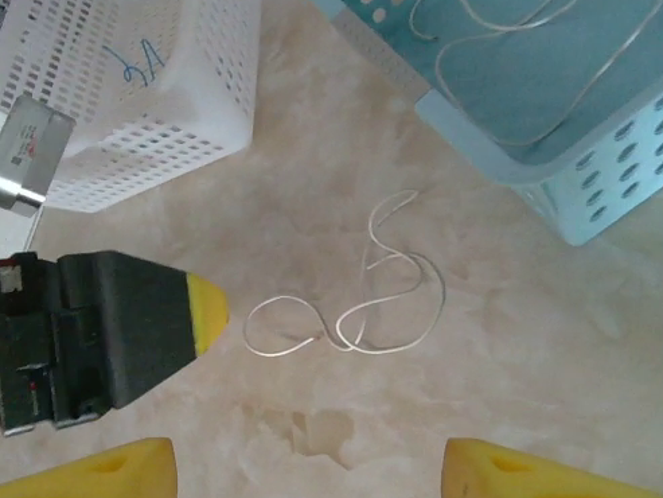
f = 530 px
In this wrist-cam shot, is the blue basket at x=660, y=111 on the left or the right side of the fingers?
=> Looks like right.
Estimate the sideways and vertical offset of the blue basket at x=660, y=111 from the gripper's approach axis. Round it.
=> Go 12 cm to the right and 4 cm up.
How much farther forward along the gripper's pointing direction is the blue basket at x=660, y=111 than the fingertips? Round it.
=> 11 cm or so.
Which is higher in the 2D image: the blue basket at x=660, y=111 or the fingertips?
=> The blue basket at x=660, y=111 is higher in the 2D image.
